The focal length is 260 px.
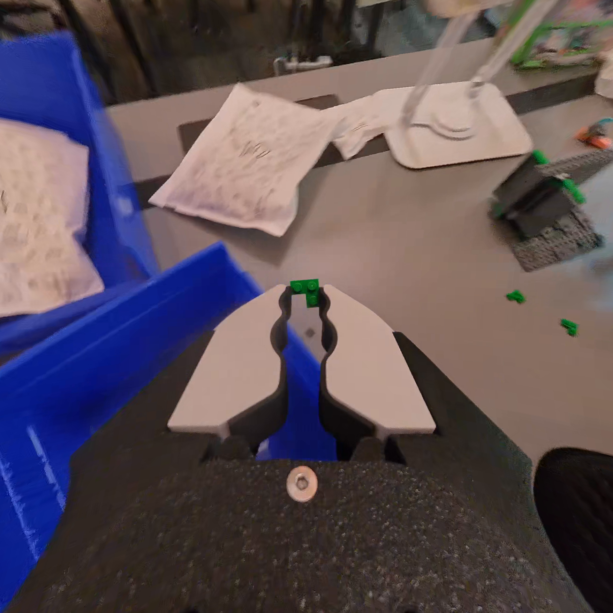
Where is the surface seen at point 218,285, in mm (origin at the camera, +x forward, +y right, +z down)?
(247, -85, -20)

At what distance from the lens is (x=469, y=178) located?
0.377 m

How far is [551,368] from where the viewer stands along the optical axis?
0.293m

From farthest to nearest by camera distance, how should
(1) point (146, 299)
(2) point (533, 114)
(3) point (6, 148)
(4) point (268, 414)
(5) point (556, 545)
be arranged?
(2) point (533, 114) → (3) point (6, 148) → (5) point (556, 545) → (1) point (146, 299) → (4) point (268, 414)

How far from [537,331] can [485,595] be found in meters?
0.367

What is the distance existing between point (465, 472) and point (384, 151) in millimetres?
434

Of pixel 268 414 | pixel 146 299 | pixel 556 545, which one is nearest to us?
pixel 268 414

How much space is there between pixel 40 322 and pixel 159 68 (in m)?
1.898

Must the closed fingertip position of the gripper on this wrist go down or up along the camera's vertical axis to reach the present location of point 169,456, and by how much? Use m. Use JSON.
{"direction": "down", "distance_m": 0.042}

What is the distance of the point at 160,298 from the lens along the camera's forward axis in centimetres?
21.2

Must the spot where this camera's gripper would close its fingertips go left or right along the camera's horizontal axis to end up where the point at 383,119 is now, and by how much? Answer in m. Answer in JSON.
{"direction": "right", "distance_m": 0.120}

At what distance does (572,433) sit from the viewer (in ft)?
0.890

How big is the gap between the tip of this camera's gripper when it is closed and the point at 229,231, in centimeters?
22.7

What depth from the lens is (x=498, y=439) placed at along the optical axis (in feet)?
0.202

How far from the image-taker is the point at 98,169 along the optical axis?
34.5cm

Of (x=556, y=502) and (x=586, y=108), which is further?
(x=586, y=108)

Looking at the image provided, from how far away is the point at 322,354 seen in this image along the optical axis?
0.286 m

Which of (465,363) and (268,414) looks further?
(465,363)

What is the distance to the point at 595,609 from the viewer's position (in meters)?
0.210

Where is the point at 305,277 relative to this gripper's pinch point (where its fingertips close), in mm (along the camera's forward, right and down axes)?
(171, 0, -27)

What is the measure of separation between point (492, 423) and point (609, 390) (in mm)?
374

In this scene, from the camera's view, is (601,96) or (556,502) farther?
(601,96)

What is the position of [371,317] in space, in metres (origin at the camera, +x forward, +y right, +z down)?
(0.103, 0.026, 0.004)

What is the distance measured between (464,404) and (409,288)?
0.873ft

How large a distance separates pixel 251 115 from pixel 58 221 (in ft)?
0.911

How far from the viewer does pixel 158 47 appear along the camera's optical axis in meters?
1.489

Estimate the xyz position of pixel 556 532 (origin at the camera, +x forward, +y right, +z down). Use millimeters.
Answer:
(230, 223, 202)
